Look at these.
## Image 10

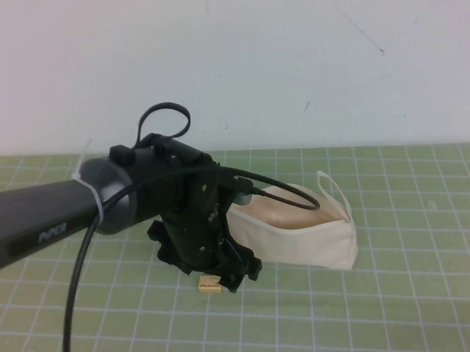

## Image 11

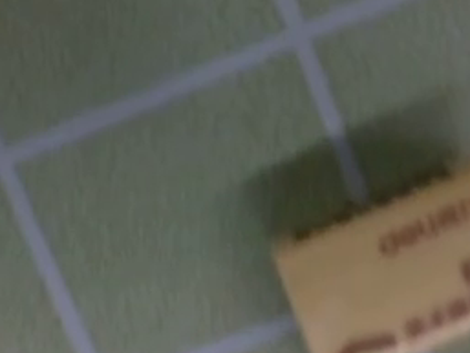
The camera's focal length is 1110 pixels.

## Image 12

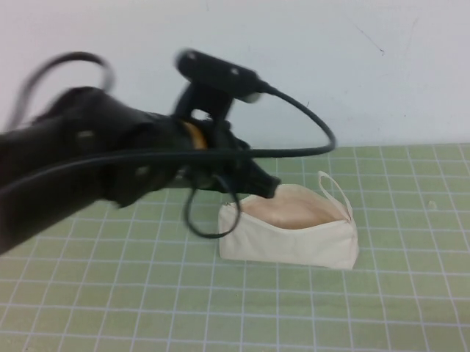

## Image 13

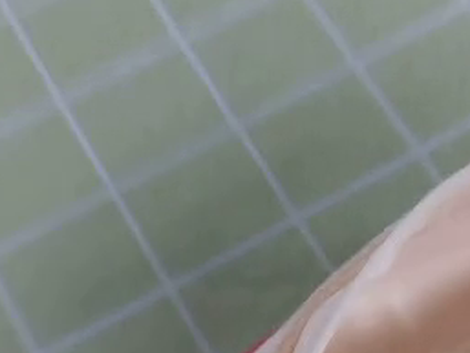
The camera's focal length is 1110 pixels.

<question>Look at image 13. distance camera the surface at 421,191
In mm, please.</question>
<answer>392 mm</answer>
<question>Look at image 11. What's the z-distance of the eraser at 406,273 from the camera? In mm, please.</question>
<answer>170 mm</answer>
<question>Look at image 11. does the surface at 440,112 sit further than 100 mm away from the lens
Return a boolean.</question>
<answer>true</answer>
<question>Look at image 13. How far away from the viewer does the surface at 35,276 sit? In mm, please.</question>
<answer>362 mm</answer>
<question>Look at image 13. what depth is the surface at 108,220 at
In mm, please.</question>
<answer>373 mm</answer>
